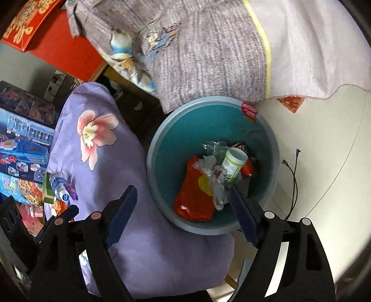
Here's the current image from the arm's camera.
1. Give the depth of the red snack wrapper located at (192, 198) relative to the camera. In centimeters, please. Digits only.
27.2
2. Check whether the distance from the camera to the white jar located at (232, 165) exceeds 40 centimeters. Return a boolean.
false
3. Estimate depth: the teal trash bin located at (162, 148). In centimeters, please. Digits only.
29.1
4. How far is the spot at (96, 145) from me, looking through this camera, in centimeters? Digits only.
25.2
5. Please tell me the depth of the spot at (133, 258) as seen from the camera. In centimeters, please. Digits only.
16.4
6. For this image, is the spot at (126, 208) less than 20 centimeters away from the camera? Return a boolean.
true
